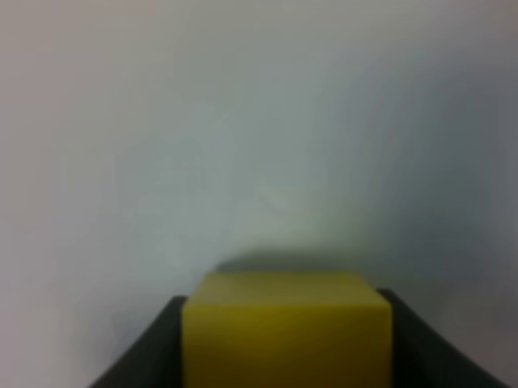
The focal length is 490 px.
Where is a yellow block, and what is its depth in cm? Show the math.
Pixel: (260, 329)
Endpoints: (182, 329), (391, 329)
Apparent size = 391 − 182 = 209 px
Physical size ≈ 3.9 cm
Distance = focal length × physical size / apparent size = 490 × 3.9 / 209 = 9.1 cm
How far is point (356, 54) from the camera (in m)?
0.13
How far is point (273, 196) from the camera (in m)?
0.14
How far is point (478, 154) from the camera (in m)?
0.12
